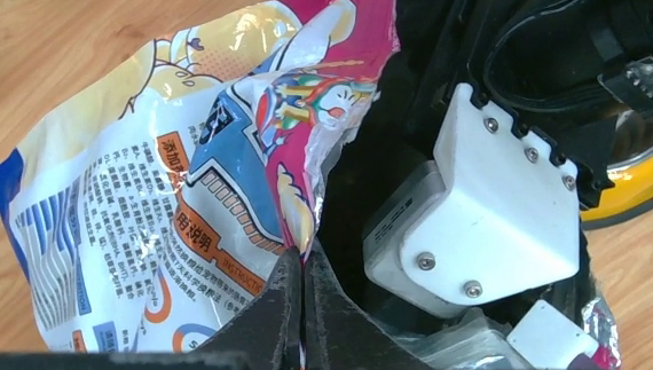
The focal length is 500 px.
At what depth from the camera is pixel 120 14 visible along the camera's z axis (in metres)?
0.407

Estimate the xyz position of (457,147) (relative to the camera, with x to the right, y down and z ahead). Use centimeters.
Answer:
(3.9, -1.1, 15.2)

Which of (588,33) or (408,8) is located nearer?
(588,33)

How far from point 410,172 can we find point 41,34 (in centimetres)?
37.9

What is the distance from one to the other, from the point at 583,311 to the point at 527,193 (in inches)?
1.73

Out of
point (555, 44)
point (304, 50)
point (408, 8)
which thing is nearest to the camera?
point (555, 44)

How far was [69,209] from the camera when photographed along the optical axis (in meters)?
0.235

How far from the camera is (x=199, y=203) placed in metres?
0.182

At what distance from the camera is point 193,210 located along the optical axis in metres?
0.183

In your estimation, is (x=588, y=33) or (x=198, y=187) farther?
(x=198, y=187)

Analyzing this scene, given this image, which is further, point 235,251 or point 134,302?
point 134,302

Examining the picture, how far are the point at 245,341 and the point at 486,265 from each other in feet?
0.311

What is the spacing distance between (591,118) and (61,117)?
24.8 cm

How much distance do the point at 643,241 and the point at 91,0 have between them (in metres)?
0.473

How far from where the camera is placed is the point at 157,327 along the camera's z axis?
0.187 metres

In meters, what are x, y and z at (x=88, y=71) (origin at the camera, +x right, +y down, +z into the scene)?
(-0.200, -0.095, 0.409)

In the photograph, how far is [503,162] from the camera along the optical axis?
161 mm

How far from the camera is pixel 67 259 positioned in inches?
9.14

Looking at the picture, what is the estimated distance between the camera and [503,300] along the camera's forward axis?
16.2 centimetres

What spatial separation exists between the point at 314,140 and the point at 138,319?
5.03 inches

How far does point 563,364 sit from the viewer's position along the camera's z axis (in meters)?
0.145

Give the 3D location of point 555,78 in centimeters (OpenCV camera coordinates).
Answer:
(7.6, -3.5, 16.8)

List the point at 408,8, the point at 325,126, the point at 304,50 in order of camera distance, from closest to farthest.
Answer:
1. the point at 325,126
2. the point at 304,50
3. the point at 408,8
